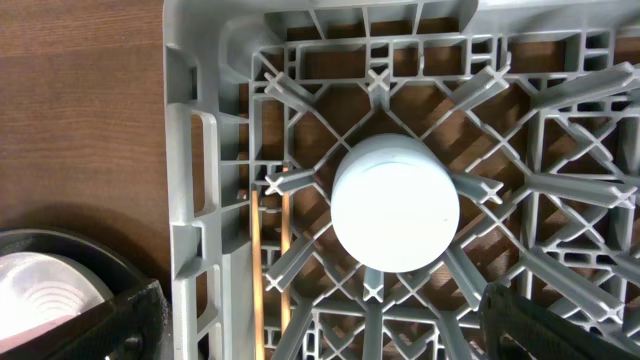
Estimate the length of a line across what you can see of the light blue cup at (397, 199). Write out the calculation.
Real size ≈ 5.8 cm
Opposite edges: (347, 250), (437, 160)
Size in pixels = √((437 − 347)² + (250 − 160)²) = 127 px
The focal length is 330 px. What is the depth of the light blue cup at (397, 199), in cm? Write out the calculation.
Distance = focal length × real size ÷ size in pixels = 330 × 5.8 ÷ 127 = 15.1 cm
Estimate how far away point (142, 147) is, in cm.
29.6
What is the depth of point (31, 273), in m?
0.323
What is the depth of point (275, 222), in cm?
26.3
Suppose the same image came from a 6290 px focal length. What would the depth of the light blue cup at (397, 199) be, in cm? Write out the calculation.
Distance = focal length × real size ÷ size in pixels = 6290 × 5.8 ÷ 127 = 287.3 cm
